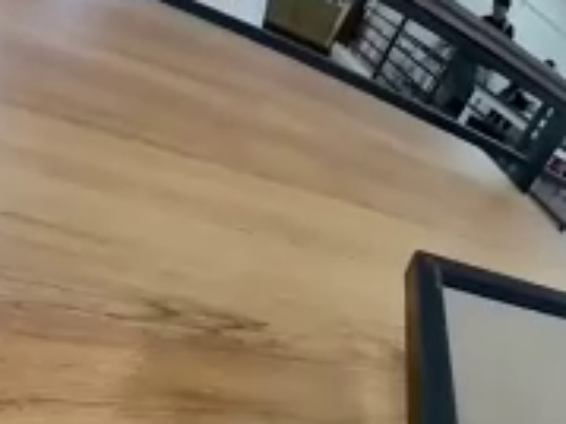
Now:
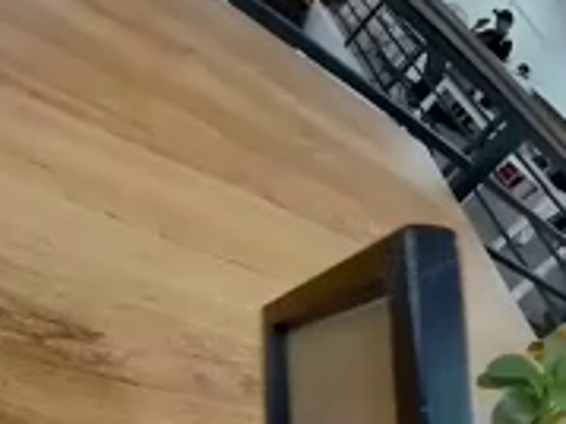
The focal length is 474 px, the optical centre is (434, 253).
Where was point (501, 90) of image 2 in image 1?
[541, 83]
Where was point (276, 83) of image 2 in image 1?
[337, 110]
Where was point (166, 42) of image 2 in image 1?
[237, 89]
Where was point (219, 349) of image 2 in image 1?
[369, 329]
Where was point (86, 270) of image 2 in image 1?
[238, 274]
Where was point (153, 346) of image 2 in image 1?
[311, 330]
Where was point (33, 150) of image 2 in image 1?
[162, 184]
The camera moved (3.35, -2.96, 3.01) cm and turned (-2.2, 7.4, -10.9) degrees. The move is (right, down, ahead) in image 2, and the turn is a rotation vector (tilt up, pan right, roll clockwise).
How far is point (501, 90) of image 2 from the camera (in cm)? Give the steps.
Same point in image 1: (541, 83)
Lens distortion: too large to triangulate
Estimated depth ≈ 106.8 cm
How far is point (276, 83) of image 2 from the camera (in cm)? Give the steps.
Same point in image 1: (337, 110)
Lens distortion: too large to triangulate
Estimated depth ≈ 57.3 cm
